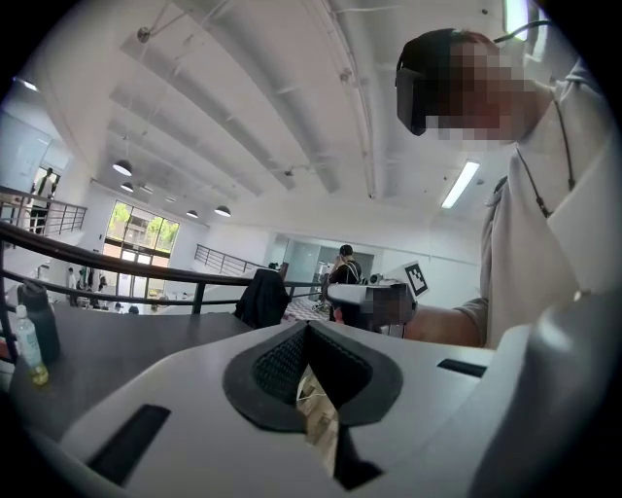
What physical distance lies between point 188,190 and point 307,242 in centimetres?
518.5

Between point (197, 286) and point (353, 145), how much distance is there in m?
2.98

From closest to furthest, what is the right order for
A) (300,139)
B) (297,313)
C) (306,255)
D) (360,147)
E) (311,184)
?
(297,313) → (360,147) → (300,139) → (311,184) → (306,255)

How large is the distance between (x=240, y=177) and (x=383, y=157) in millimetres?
3937

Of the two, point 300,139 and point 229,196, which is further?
point 229,196

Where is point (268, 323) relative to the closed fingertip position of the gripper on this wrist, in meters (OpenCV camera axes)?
(-0.352, 0.585, 1.044)

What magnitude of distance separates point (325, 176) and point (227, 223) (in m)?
4.31

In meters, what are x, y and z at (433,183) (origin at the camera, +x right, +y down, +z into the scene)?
(2.417, -1.269, 2.201)

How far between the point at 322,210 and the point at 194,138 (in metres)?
3.90

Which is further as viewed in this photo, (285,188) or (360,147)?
(285,188)

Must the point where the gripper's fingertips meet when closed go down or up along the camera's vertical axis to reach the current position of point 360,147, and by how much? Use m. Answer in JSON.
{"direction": "up", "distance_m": 1.675}

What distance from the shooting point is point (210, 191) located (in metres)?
4.61

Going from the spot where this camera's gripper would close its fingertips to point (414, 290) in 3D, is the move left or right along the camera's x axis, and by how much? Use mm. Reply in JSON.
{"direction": "right", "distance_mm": 168}

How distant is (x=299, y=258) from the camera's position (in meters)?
5.45

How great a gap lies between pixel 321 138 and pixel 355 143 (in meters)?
0.63

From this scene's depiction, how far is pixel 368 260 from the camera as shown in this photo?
13.732 feet

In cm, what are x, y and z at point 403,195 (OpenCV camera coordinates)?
(218.8, -122.1, 294.9)

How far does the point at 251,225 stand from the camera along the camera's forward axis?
4.88 metres

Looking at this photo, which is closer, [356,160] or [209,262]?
[356,160]

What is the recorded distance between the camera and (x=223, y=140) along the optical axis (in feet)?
8.87

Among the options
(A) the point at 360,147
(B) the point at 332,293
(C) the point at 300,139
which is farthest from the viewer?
(C) the point at 300,139

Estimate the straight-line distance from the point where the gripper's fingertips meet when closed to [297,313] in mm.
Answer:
1580

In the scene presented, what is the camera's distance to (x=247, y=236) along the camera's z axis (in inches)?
197.63

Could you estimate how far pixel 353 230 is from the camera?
3515mm

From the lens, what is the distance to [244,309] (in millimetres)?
1012

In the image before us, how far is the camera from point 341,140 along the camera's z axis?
223.4 cm

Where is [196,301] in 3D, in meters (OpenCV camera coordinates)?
(-0.805, 0.376, 0.873)
